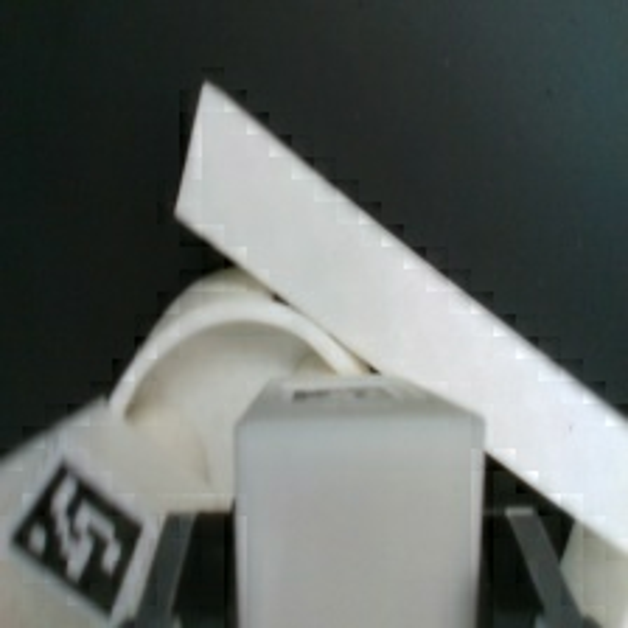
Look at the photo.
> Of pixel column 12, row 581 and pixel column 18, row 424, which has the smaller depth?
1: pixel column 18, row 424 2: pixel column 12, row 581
2
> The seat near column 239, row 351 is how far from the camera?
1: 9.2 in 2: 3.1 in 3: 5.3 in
3
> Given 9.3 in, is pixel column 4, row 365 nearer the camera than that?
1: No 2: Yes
2
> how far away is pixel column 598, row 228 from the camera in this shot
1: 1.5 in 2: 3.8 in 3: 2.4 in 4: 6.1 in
4
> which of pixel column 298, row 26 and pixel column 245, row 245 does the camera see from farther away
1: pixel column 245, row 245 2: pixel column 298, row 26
2
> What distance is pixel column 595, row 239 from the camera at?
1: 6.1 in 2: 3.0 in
1
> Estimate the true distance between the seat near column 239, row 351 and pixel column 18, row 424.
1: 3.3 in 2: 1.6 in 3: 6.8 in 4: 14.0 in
1
